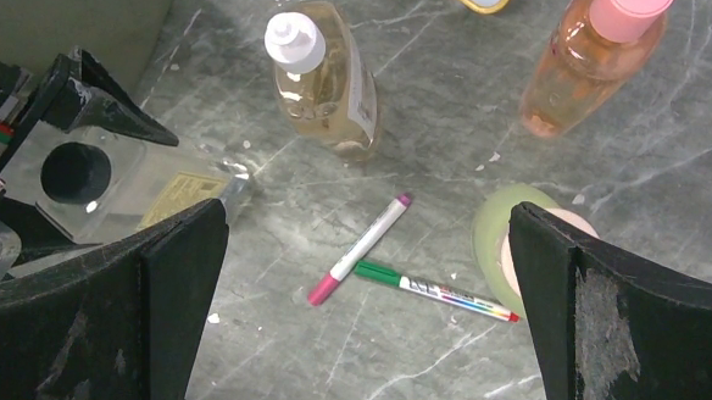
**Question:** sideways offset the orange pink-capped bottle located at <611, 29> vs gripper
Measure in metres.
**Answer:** It's 0.115 metres right.

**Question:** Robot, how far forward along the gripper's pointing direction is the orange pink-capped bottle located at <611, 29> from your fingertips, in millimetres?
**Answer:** It's 115 millimetres.

